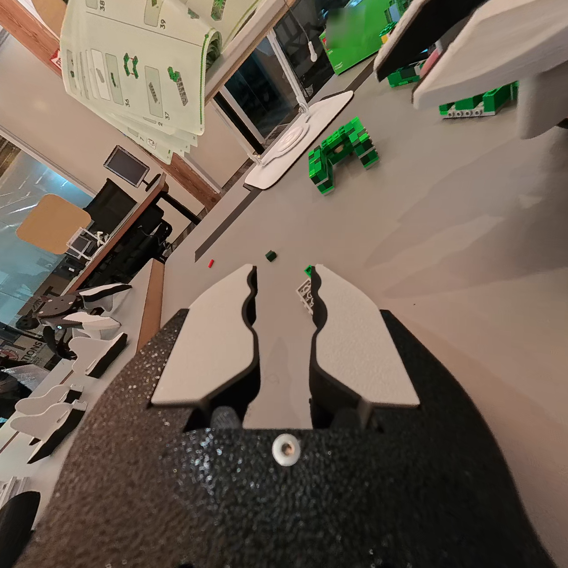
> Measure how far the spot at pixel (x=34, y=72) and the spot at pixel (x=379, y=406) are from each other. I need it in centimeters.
~412.4 centimeters
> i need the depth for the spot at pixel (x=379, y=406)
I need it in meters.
~0.062 meters
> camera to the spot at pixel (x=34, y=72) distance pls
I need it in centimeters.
~243.1 centimeters
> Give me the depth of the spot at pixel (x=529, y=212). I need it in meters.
~0.136 meters
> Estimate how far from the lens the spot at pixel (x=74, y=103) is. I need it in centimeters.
~263.1 centimeters
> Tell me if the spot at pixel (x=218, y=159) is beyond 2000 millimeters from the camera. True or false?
true
